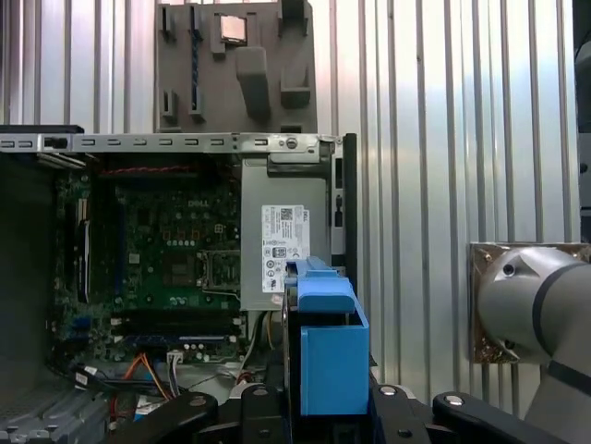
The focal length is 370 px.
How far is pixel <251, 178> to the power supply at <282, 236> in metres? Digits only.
0.059

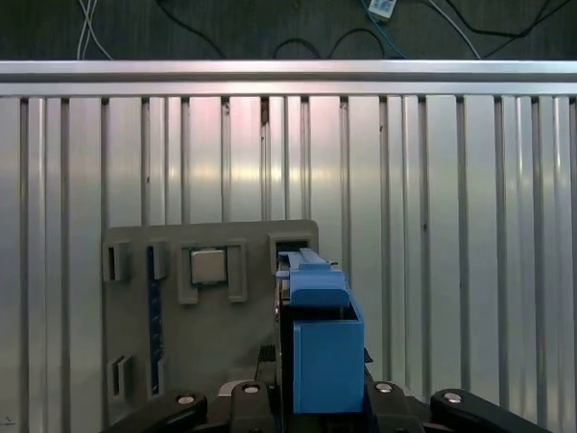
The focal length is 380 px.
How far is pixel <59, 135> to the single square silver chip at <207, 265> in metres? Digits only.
0.199

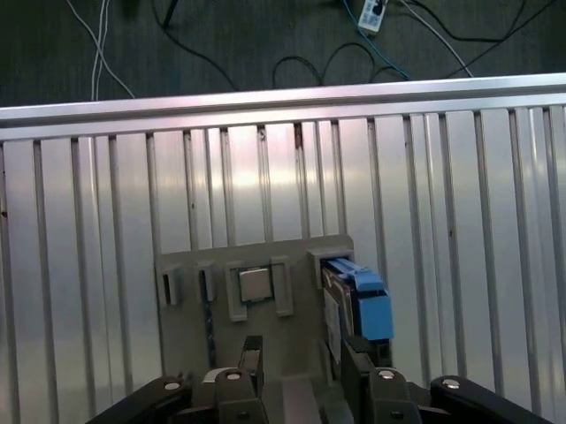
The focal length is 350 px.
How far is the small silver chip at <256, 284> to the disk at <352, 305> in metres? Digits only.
0.154

